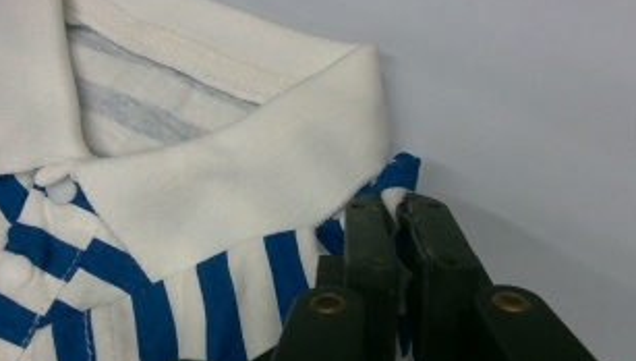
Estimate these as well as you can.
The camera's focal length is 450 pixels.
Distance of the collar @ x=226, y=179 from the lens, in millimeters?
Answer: Approximately 123 millimeters
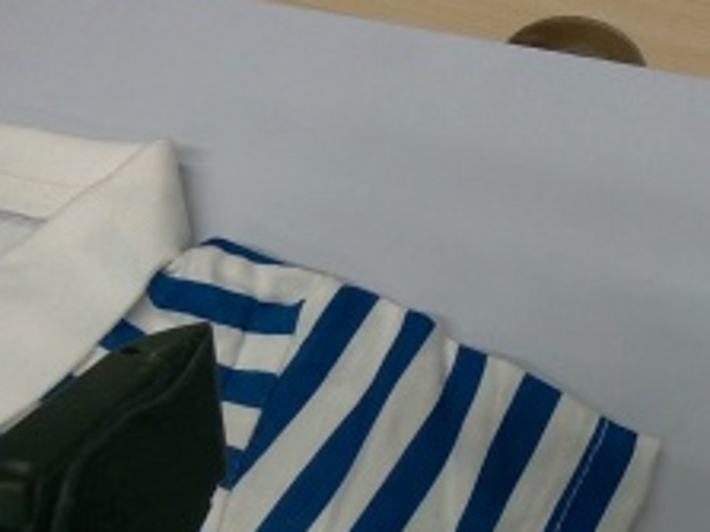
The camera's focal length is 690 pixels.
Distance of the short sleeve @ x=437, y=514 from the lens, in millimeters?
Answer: Approximately 144 millimeters
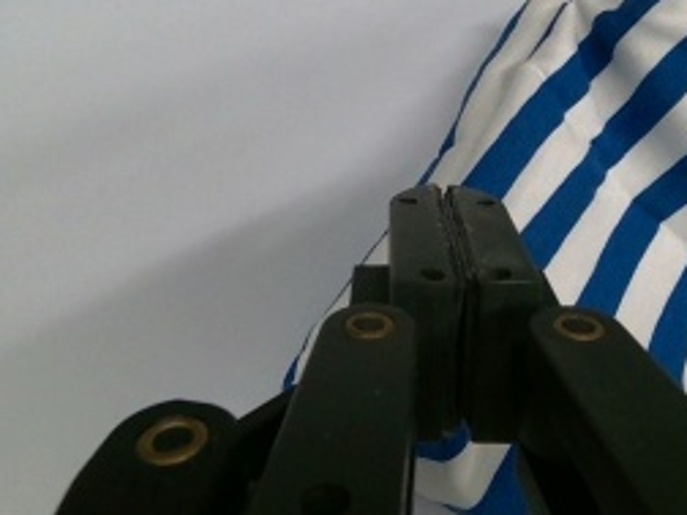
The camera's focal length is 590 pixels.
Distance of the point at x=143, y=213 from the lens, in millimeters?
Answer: Approximately 139 millimeters
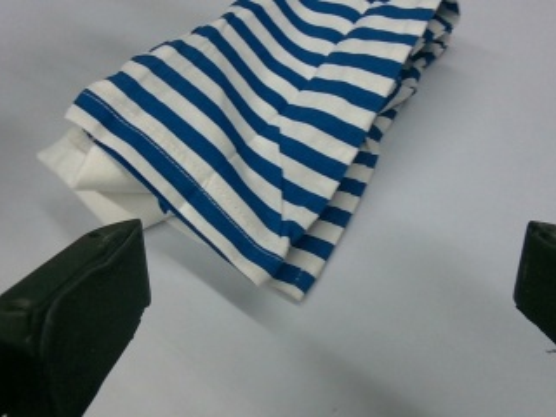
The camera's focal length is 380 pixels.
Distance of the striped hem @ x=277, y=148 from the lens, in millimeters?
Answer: Approximately 190 millimeters
